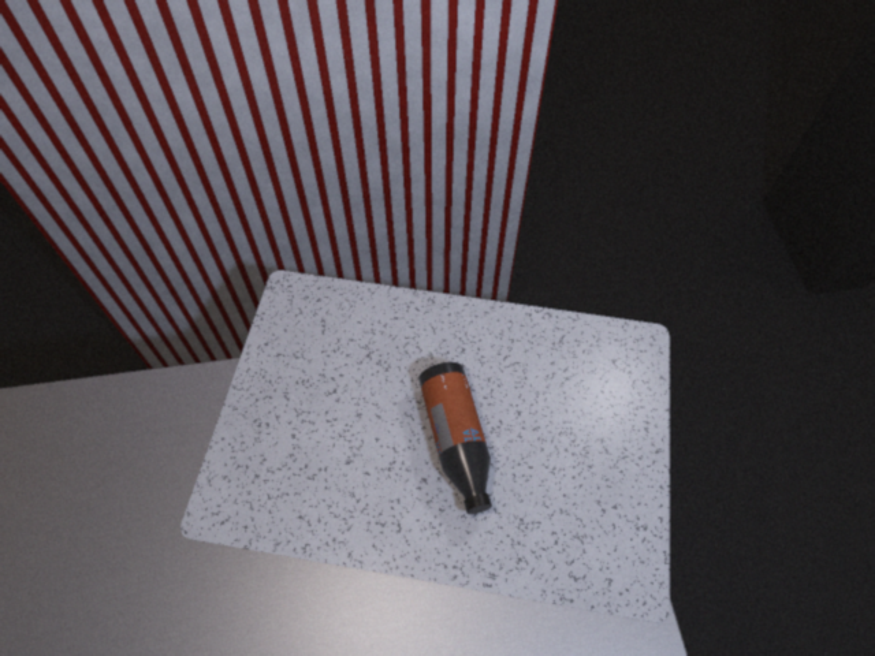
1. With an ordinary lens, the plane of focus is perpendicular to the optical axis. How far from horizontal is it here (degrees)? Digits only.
30
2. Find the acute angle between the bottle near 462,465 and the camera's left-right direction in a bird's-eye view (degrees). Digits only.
76
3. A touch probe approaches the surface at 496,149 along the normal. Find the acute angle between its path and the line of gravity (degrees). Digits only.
90
